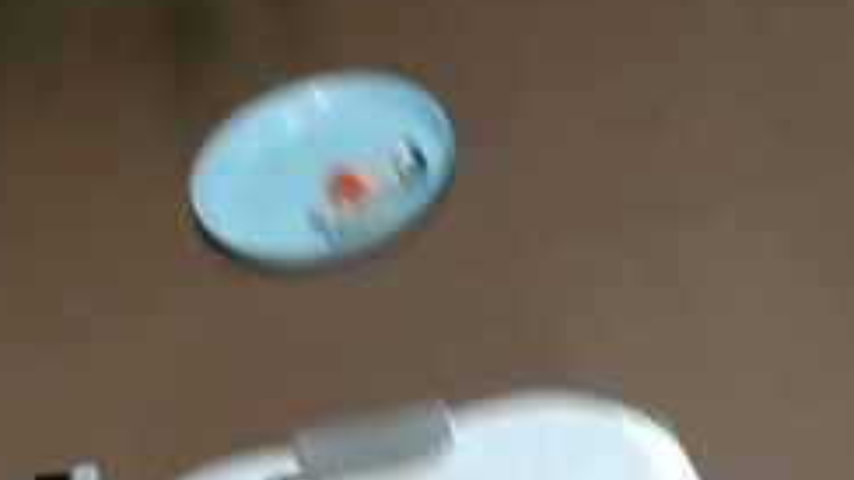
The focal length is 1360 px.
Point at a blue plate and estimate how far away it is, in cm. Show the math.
Position in the image: (327, 162)
Opposite edges: (199, 212), (451, 127)
Size in pixels = √((451 − 199)² + (212 − 127)²) = 266 px
Real size ≈ 18.3 cm
Distance = focal length × real size / size in pixels = 1360 × 18.3 / 266 = 93.6 cm
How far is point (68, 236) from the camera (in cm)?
99.3
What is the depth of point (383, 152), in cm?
92.7
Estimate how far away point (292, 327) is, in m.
0.85
